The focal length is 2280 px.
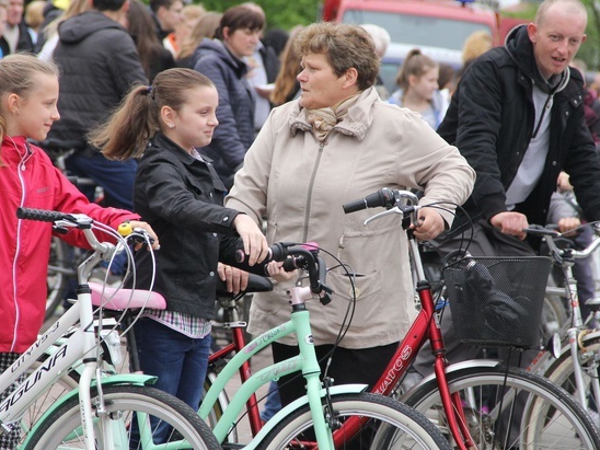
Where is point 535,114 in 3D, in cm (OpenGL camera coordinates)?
(119, 56, -1149)

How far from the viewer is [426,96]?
1822 centimetres

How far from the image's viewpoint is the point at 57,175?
9.03 metres

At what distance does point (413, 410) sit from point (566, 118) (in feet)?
13.2

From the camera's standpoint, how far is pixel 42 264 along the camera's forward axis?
8.81 m

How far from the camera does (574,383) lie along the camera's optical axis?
1075 cm

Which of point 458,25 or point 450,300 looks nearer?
point 450,300

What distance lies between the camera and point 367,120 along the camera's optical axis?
8.99 m

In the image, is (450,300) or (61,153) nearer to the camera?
(450,300)

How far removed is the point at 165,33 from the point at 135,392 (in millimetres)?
14963

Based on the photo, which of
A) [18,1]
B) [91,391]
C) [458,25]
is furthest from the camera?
[458,25]

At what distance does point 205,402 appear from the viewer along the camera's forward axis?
28.8 ft

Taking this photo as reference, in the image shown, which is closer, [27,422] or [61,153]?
[27,422]

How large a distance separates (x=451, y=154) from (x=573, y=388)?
6.93 ft

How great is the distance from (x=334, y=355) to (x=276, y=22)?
146 ft

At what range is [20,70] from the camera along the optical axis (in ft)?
28.9

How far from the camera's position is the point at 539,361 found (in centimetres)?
1081

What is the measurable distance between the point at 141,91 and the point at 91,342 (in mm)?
1727

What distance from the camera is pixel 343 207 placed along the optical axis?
847cm

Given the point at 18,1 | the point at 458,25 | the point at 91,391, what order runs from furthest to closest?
the point at 458,25 > the point at 18,1 > the point at 91,391

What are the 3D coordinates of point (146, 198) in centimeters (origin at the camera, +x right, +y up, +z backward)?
(-59, 10, -880)

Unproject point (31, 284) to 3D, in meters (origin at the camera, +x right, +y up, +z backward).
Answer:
(-1.03, -0.23, -8.71)

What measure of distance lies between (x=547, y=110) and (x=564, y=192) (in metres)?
5.31
